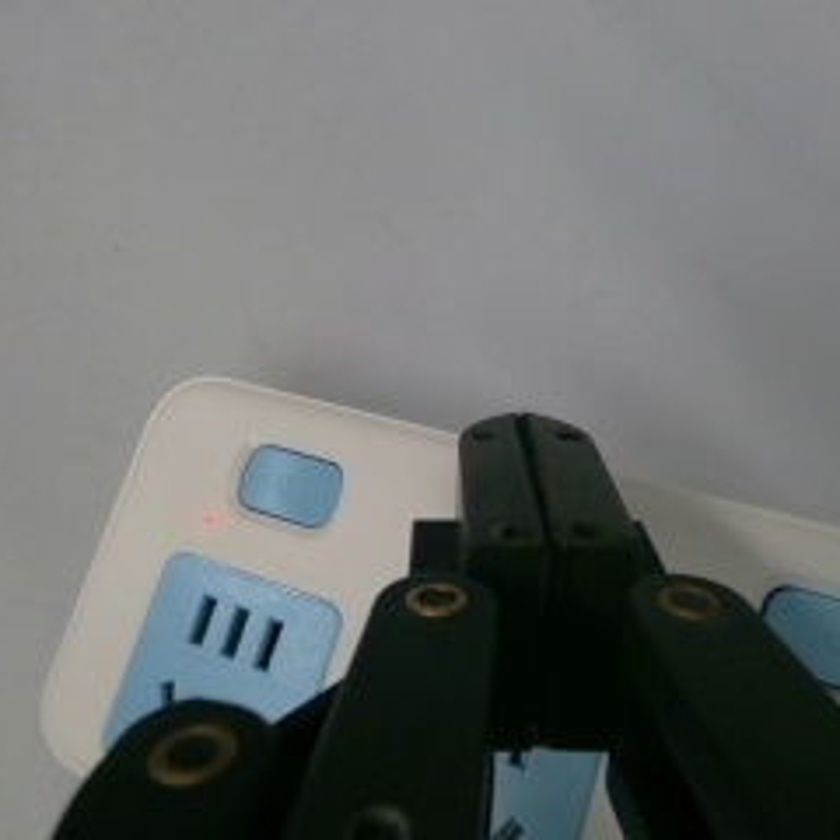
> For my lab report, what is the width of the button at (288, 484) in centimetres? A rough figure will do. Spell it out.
one centimetre
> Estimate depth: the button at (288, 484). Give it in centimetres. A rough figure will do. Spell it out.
thirteen centimetres
